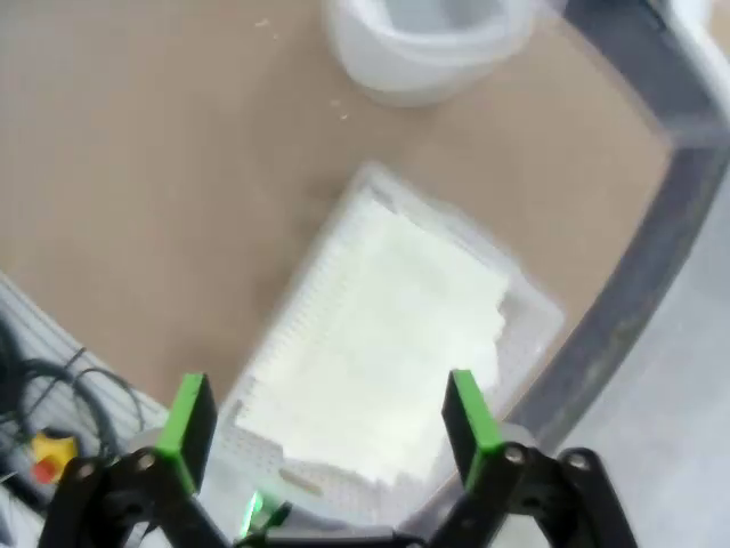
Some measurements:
the spot at pixel (595, 158)/the spot at pixel (75, 103) farther from lens: The spot at pixel (595, 158)
the spot at pixel (269, 170)/the spot at pixel (619, 441) farther from lens: The spot at pixel (619, 441)
the loose white paper sheets near (387, 307) range from camera: 38.6 cm
spatial distance the spot at pixel (269, 170) to the spot at pixel (619, 441): 149.6 cm
the spot at pixel (530, 45) depth: 35.7 cm
line length the loose white paper sheets near (387, 307) to the spot at pixel (75, 103): 38.5 cm
the spot at pixel (189, 66) depth (from camera): 33.1 cm
3D dist the spot at pixel (595, 158) to the spot at pixel (189, 66): 42.8 cm
